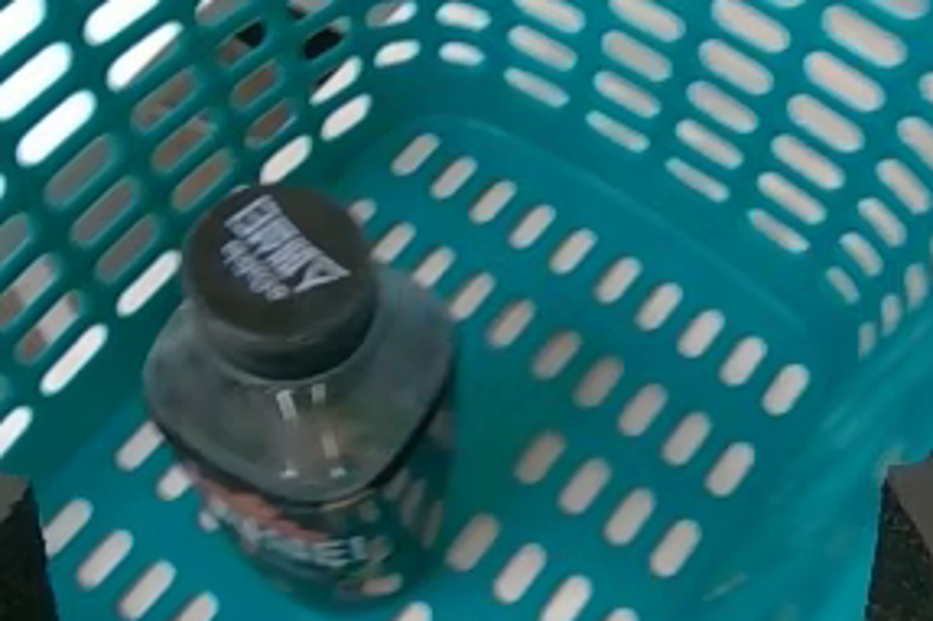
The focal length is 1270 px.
narrower than 0.82 inches, the cap?
Answer:
no
the depth at the teal basket (inches)? Number only.
Answer:
16.0
Please report the distance between the lens and the black-capped bottle. Answer in inches. Number only.
Answer:
10.7
What's the camera depth reading for the cap (inches)? Number only.
Answer:
10.3
